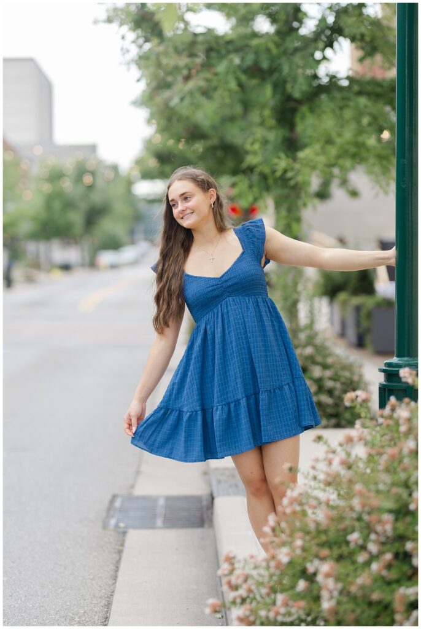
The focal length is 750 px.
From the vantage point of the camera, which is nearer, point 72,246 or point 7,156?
point 7,156

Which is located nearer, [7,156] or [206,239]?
[206,239]

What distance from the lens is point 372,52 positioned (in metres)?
6.71

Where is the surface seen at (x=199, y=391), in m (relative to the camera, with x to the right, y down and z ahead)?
(-0.04, 0.32, 3.08)

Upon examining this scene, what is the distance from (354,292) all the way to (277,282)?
7685 mm

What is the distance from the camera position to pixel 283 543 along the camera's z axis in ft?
7.57

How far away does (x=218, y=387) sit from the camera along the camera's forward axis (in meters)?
3.03

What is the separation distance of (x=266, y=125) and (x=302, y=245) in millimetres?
5144

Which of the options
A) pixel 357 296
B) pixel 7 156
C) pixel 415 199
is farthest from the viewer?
pixel 7 156

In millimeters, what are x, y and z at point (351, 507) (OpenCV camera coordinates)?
(414, 566, 2205)

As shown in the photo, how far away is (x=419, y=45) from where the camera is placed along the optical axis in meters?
2.79

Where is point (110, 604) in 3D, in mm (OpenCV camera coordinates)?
(-525, 1514, 3924)

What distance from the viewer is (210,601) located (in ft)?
7.31

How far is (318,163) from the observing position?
6969 millimetres

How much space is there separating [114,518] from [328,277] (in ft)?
36.6

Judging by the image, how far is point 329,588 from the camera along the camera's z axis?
2.05 meters

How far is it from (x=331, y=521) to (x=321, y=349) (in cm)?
518

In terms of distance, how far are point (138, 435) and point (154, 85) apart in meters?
4.62

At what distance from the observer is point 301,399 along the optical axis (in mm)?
3098

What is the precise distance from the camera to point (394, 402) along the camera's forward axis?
8.05 ft

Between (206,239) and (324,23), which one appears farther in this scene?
(324,23)

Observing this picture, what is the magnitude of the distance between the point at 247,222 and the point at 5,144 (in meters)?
64.5

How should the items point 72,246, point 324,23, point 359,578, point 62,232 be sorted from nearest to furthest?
point 359,578
point 324,23
point 62,232
point 72,246
